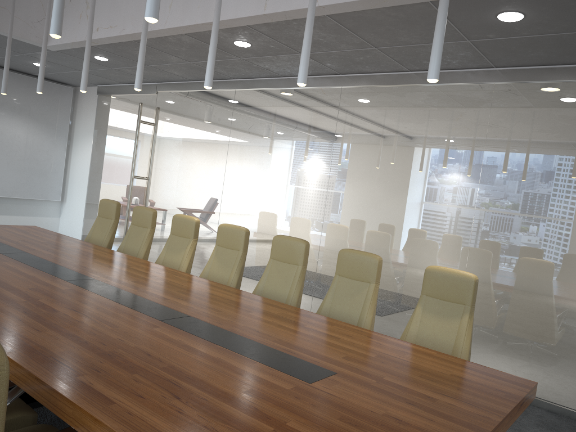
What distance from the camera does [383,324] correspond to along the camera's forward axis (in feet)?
20.4

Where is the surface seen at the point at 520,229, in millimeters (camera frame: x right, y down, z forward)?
(2472, 146, 5302)

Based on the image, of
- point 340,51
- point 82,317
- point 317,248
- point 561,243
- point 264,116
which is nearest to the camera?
point 82,317

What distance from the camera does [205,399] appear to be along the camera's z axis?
2.18 meters

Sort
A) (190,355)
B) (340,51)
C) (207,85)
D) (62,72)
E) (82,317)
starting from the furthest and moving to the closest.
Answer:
1. (62,72)
2. (340,51)
3. (207,85)
4. (82,317)
5. (190,355)

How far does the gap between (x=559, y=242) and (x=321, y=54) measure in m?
3.32

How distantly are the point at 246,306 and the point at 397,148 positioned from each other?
3201 mm

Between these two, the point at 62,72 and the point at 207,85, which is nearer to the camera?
the point at 207,85

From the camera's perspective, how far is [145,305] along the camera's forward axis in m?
3.61

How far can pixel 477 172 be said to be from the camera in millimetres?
5603

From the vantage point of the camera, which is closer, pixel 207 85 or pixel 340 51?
pixel 207 85

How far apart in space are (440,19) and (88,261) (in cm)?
384

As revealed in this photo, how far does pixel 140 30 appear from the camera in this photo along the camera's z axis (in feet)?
19.5

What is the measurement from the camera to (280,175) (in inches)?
288

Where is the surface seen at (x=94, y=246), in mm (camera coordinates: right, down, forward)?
(-2291, 362, 5896)

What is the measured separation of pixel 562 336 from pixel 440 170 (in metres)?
2.17

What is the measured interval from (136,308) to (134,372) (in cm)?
116

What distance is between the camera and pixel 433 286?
161 inches

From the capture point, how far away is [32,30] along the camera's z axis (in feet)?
23.5

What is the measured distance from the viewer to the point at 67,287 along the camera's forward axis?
12.5ft

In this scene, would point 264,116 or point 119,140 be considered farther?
point 119,140

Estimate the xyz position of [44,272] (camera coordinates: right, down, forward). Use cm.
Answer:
(-205, 48, 420)

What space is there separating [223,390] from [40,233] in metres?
5.02
